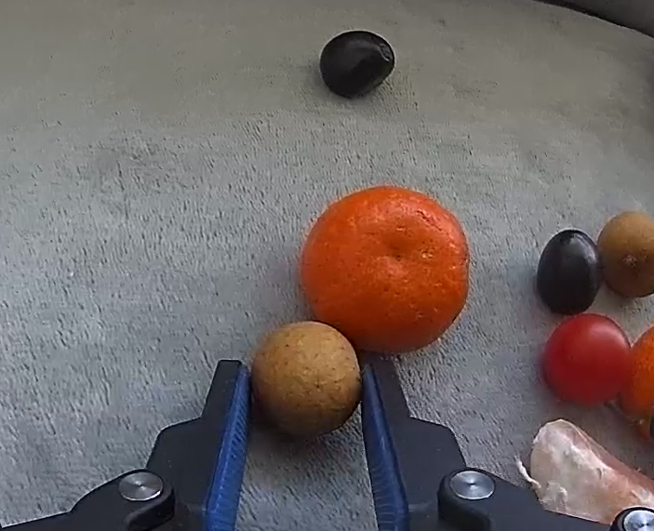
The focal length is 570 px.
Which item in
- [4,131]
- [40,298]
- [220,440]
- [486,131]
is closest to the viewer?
[220,440]

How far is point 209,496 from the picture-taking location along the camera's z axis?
80 mm

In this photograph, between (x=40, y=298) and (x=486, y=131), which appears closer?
(x=40, y=298)

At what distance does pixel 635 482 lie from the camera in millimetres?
116

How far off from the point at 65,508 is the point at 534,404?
0.387ft

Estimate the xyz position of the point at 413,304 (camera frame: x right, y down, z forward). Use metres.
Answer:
(0.019, 0.009, 0.126)

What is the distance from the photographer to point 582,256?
0.511ft

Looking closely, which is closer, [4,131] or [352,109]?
[4,131]

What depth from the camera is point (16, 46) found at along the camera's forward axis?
162 mm

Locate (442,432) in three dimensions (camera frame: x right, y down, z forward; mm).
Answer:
(20, 30, 97)

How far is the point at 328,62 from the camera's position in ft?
0.601

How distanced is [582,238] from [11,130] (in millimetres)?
171

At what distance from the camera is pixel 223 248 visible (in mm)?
145

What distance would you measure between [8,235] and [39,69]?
6.5cm

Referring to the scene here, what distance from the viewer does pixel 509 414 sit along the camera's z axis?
0.465 ft

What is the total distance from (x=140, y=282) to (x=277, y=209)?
44 mm

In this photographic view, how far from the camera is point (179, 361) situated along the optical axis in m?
0.125

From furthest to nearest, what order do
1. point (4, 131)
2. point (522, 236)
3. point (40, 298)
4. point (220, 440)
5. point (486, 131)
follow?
1. point (486, 131)
2. point (522, 236)
3. point (4, 131)
4. point (40, 298)
5. point (220, 440)

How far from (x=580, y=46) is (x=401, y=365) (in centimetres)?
21.9

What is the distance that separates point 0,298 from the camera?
119 millimetres

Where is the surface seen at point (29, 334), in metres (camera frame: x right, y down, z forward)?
(-0.067, 0.016, 0.117)

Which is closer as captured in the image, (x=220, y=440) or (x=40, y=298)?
(x=220, y=440)

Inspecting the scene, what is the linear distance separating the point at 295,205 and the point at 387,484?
0.092 meters
